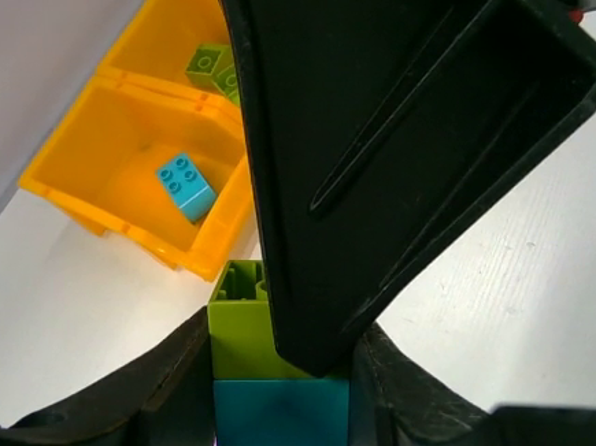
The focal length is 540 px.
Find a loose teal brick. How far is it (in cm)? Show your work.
Location: (185, 184)
Edges: (172, 199), (203, 176)
Apparent span = √((203 - 172)² + (199 - 176)²) = 39 px
True span ≈ 3.1 cm
Distance from the camera = focal length · true span / apparent span = 540 · 3.1 / 39 = 42.9 cm
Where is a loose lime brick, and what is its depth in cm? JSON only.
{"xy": [210, 64], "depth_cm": 51.1}
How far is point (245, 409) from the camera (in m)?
0.124
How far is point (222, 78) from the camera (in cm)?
50.1
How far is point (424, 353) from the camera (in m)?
0.378
